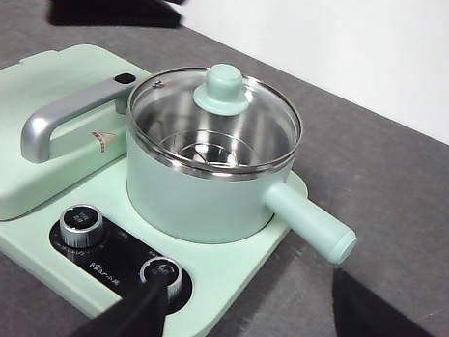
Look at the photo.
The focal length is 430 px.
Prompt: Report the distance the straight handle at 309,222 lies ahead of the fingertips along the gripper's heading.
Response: About 214 mm.

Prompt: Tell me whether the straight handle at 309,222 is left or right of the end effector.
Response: Right.

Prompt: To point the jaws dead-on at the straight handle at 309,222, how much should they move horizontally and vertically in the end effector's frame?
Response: Right by 49 mm; down by 88 mm.

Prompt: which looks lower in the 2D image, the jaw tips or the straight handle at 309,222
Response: The jaw tips.

